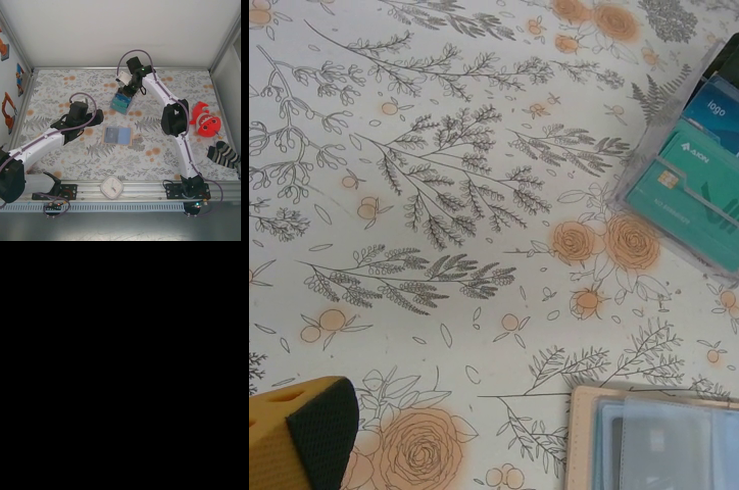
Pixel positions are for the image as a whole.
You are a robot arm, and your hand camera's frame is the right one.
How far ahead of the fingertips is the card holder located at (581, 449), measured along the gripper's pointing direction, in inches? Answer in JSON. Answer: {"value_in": 3.0}
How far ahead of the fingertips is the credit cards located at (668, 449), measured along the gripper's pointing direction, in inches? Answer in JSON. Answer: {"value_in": 3.3}
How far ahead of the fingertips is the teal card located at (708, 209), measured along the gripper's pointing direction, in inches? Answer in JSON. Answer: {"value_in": 6.6}
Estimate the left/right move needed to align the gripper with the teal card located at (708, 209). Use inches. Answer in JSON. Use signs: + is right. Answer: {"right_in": 4.0}
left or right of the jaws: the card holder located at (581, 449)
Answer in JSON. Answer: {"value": "right"}
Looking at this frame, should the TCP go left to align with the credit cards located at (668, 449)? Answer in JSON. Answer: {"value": false}
